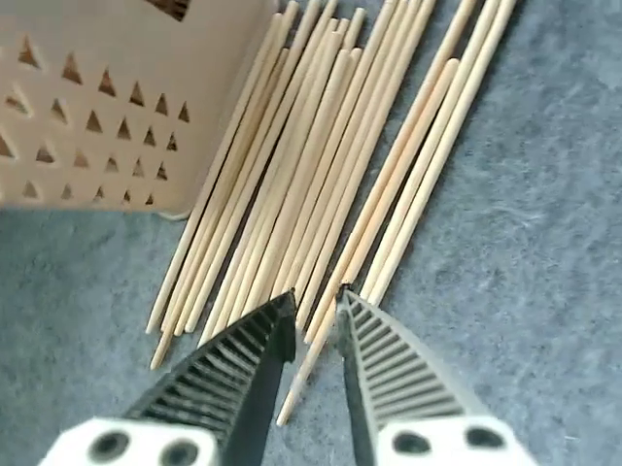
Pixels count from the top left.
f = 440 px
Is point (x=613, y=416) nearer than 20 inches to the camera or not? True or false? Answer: True.
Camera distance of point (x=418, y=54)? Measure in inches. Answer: Approx. 7.9 inches.
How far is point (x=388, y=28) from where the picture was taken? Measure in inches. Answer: Approx. 8.0 inches.
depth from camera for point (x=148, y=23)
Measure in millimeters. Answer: Approx. 174 millimeters.
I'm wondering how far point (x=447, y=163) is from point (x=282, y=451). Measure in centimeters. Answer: Approx. 16.9 centimeters.
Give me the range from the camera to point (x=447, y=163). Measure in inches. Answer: Approx. 7.7 inches.
